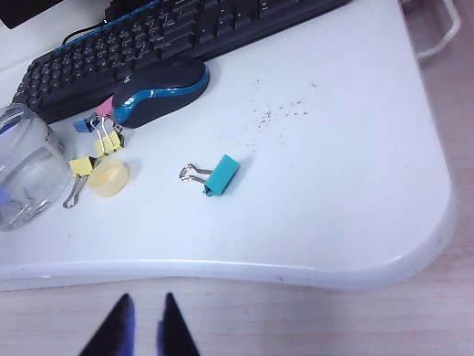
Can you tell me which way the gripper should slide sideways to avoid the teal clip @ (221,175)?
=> Left.
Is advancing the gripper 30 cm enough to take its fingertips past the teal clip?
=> Yes.
